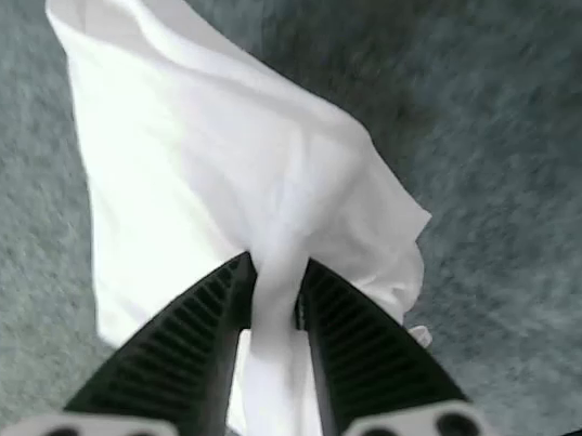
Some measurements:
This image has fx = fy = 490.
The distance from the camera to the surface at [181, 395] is 8.6 cm.
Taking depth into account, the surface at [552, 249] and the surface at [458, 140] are 5.3 cm apart.
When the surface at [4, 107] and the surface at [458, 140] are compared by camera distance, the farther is the surface at [4, 107].
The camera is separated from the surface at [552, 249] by 18.1 cm.
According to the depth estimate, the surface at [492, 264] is 19.0 cm from the camera.
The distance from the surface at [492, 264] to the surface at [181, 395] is 14.2 cm.
